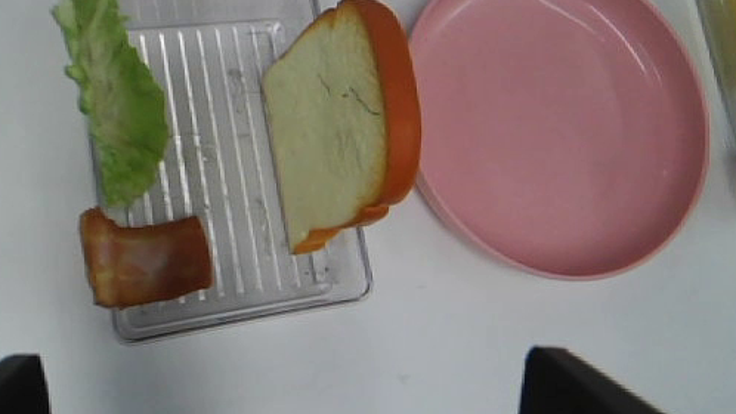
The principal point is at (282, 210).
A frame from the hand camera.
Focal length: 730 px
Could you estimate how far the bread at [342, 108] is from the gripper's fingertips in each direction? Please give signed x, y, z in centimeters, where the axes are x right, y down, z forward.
(2.8, -7.9, 21.8)
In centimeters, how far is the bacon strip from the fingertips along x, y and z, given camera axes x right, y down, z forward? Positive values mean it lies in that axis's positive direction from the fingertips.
(-7.0, -0.3, 27.5)
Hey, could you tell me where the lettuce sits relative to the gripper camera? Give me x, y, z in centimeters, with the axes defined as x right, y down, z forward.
(-9.0, -6.4, 40.2)
